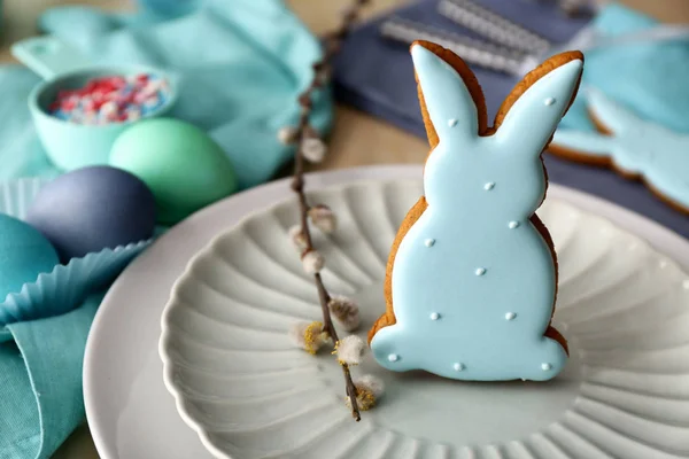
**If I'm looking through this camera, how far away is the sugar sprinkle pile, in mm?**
569

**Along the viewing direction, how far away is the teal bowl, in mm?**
541

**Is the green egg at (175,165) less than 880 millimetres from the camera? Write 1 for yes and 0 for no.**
1

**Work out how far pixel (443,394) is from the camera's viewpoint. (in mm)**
419

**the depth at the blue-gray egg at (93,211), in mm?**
480

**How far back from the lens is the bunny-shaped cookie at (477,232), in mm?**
401

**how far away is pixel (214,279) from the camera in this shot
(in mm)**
462

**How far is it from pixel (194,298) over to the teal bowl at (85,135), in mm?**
130

